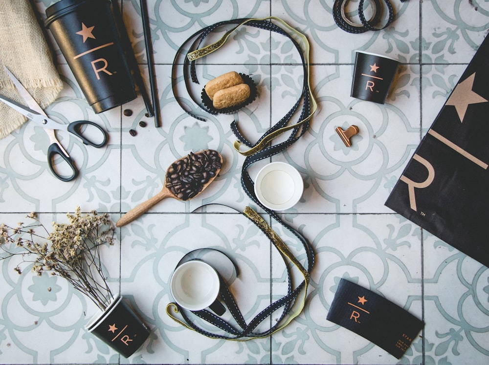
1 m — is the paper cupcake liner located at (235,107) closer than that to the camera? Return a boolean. true
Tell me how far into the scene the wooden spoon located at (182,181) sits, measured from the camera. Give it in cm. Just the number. 59.9
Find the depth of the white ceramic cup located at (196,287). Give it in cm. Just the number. 60.1
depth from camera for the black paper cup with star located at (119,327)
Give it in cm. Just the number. 57.2
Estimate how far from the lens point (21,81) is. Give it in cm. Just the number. 60.3
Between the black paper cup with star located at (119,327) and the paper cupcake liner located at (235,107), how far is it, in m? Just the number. 0.314
